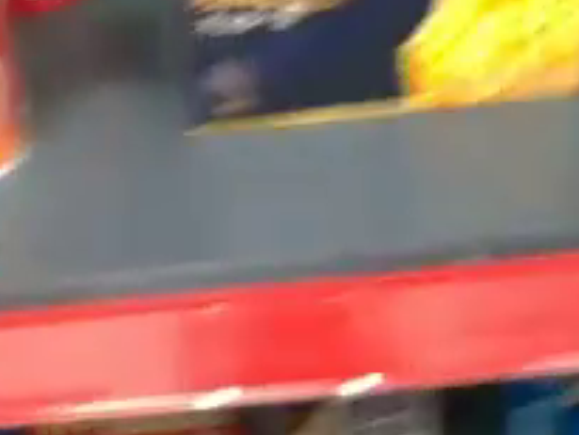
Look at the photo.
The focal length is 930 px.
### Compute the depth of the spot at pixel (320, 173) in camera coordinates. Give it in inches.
That's 13.3 inches.

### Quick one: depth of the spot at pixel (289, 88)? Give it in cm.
The spot at pixel (289, 88) sits about 35.4 centimetres away.

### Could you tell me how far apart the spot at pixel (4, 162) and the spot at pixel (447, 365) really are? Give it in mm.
Close to 186 millimetres.

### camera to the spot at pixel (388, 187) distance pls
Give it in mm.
It's about 328 millimetres away.

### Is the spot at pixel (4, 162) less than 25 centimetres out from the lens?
No

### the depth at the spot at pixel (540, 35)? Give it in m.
0.350 metres, roughly.

